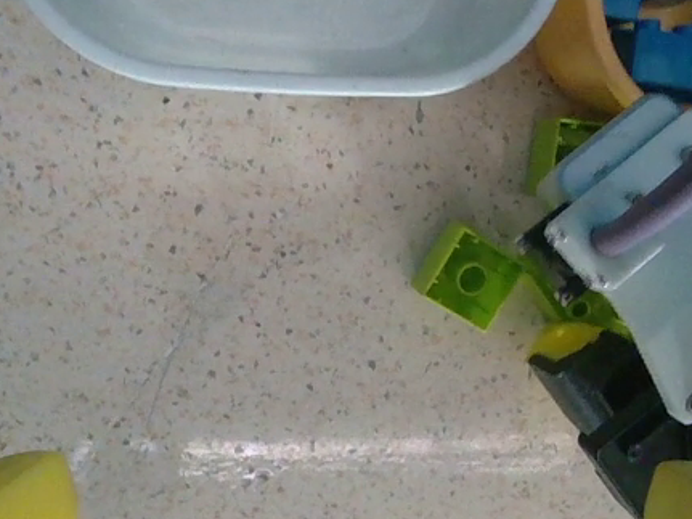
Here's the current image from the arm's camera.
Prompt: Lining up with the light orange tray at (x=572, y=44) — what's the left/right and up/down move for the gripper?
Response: Right by 2.8 inches, up by 1.7 inches.

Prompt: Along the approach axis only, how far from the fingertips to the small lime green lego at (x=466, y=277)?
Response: 6.0 inches.

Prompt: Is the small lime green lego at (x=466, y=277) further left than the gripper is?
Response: No.

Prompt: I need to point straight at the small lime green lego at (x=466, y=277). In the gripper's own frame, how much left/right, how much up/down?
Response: Right by 1.7 inches, down by 1.8 inches.

